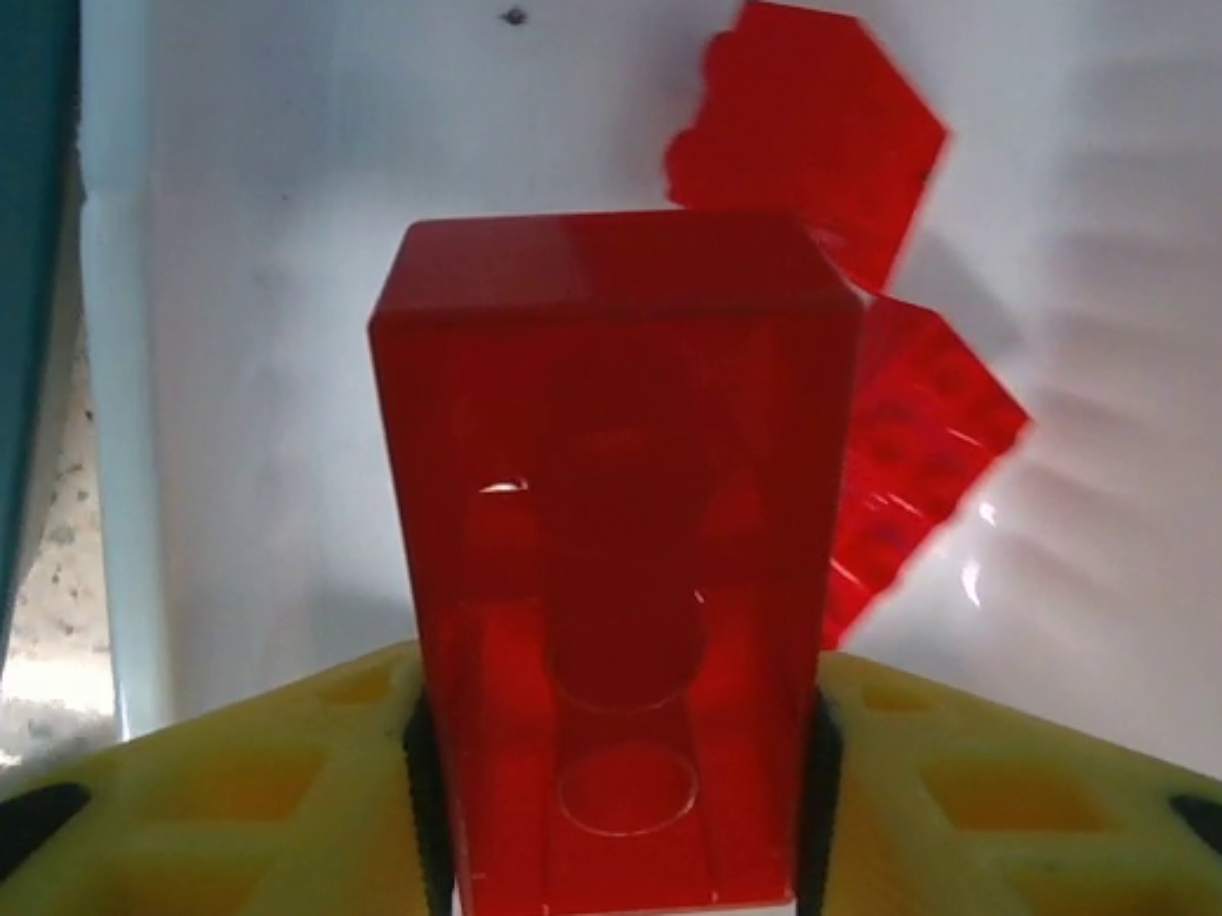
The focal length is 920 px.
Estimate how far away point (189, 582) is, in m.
0.094
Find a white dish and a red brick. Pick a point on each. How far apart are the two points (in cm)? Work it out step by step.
White dish: pixel (333, 104), depth ≈ 14.0 cm
Red brick: pixel (613, 505), depth ≈ 7.0 cm
Gap across the image ≈ 6.6 cm
Depth gap = 14.0 - 7.0 = 7.0 cm
Straight-line distance = √(gap across the image² + depth gap²) = √(6.6² + 7.0²) = 9.6 cm
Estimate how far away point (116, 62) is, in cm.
7.7
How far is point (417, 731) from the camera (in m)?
0.074
